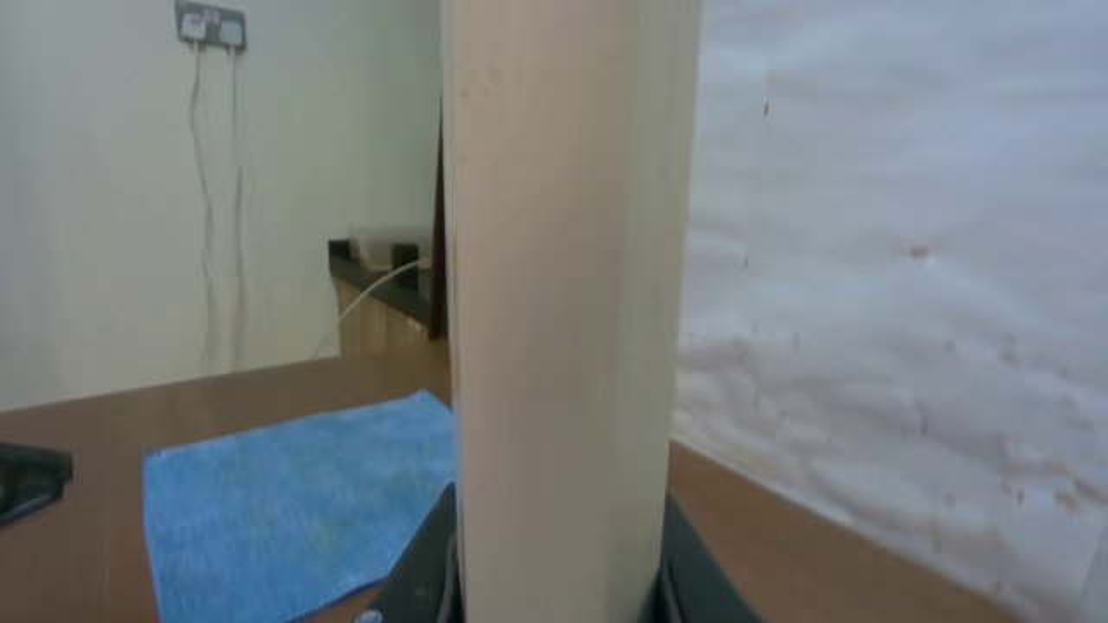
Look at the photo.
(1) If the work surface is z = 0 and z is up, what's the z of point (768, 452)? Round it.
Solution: 3 centimetres
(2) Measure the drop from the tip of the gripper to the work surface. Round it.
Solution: 25 centimetres
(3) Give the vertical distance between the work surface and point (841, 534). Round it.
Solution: 0 centimetres
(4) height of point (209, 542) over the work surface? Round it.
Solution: 0 centimetres
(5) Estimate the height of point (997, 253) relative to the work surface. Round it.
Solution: 25 centimetres
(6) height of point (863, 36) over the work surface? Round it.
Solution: 41 centimetres
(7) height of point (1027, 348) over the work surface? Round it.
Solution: 19 centimetres
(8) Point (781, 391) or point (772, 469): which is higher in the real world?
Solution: point (781, 391)
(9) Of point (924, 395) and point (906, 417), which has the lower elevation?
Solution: point (906, 417)
